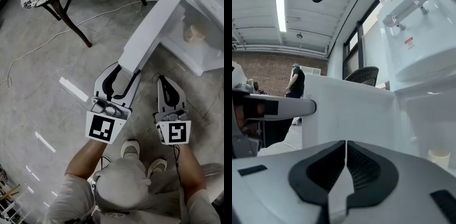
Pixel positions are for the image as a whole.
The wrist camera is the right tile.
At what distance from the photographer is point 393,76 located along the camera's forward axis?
256mm

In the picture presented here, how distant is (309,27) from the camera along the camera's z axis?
1886 millimetres

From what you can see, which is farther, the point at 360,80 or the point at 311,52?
the point at 311,52

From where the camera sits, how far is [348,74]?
7.420ft

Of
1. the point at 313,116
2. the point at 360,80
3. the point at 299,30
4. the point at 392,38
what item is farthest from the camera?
the point at 299,30

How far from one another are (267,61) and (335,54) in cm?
262.0

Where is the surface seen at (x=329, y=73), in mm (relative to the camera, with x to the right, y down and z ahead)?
(-519, -1309, 2856)

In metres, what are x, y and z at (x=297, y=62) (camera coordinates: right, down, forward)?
(-1.784, -1.809, 2.818)

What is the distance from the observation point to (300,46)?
8.780ft

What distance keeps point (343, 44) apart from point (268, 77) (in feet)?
9.31

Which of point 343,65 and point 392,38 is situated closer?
point 392,38

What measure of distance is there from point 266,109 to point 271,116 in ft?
0.03

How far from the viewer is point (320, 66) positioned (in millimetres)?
3160

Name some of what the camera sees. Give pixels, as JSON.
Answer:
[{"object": "cup", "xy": [439, 158]}]

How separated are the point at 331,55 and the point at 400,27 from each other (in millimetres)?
3263

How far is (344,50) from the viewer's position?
2.36 m

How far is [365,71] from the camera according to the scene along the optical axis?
1.477 ft

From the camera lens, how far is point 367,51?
4.579ft
